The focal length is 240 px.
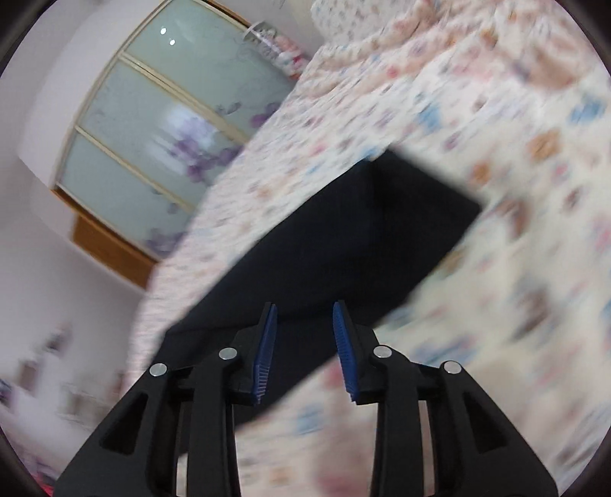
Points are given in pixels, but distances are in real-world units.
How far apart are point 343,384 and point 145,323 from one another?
1.148 m

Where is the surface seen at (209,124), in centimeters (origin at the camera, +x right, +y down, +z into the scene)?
(-87.2, -112.1, 178.4)

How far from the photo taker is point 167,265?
3.866ft

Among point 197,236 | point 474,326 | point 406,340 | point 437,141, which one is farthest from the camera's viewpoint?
point 197,236

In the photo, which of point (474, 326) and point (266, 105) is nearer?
point (474, 326)

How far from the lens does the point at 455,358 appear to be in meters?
0.110

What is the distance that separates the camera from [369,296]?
18.1cm

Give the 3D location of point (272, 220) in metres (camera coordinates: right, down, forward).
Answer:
(-0.059, -0.051, 0.416)

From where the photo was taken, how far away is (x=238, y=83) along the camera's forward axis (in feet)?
5.424

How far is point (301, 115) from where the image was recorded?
2.253 ft

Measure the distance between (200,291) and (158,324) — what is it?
0.447 m

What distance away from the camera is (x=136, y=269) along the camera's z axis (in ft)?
9.058

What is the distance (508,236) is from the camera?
11.3 cm

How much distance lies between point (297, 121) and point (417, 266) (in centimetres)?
68.8

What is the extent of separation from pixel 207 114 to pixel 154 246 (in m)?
1.486

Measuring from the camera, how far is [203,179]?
6.644 ft

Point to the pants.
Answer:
(336, 245)

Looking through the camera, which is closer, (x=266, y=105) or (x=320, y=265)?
(x=320, y=265)
